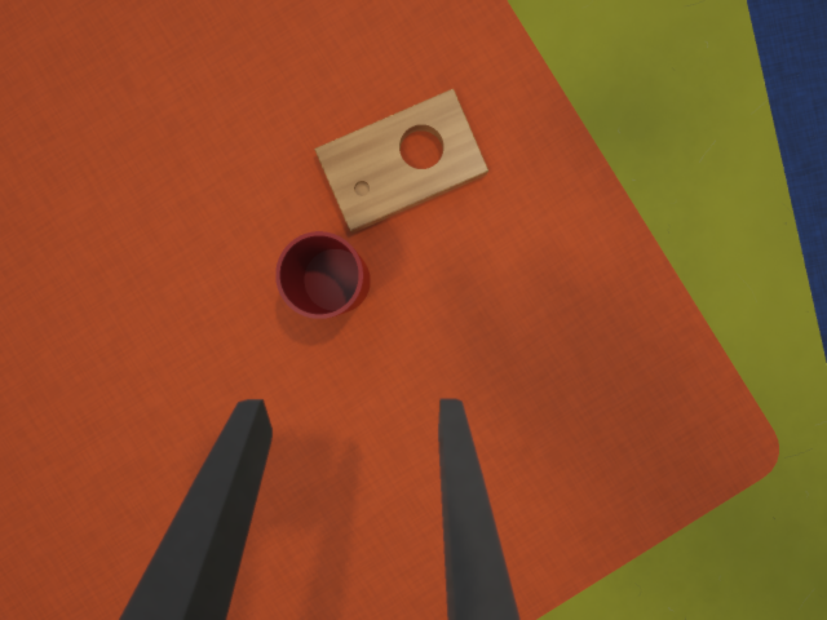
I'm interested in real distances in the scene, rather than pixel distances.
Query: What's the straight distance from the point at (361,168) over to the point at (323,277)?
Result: 5.6 cm
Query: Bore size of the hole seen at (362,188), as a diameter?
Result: 0.8 cm
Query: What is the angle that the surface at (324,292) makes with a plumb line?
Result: 90°
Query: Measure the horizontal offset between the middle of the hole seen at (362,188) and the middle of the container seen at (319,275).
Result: 4.7 cm
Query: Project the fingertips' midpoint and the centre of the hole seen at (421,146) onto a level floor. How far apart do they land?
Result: 10.2 cm
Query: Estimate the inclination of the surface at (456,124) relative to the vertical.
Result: 90°
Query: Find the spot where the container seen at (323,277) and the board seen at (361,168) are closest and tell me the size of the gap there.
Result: 0.8 cm
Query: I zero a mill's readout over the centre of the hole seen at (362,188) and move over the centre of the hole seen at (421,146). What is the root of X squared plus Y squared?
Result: 3.5 cm
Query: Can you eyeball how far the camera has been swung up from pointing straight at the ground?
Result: 1°
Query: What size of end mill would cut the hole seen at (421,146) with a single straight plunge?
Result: 2.2 cm
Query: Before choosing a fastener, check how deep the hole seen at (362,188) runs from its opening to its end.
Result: 0.3 cm
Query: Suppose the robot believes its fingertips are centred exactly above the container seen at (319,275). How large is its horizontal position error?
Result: 4.4 cm
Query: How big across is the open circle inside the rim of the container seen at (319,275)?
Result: 3.2 cm
